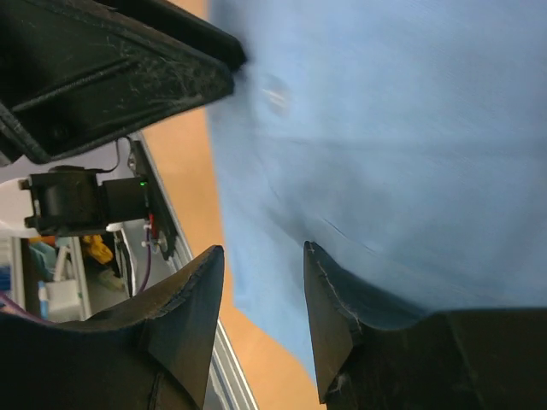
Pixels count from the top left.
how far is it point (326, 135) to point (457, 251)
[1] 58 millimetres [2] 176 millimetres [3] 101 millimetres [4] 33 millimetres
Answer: 1
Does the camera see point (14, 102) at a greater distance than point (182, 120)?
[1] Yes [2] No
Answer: 2
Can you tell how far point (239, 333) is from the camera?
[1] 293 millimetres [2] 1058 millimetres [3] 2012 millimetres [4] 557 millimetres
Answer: 1
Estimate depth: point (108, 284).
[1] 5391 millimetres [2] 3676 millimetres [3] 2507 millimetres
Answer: 3
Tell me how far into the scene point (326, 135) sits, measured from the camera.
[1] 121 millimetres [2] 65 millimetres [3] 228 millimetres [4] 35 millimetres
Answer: 1
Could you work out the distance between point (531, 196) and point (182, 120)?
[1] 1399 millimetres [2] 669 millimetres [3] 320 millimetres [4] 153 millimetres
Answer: 3
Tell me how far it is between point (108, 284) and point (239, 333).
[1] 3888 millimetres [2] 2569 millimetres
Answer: 2
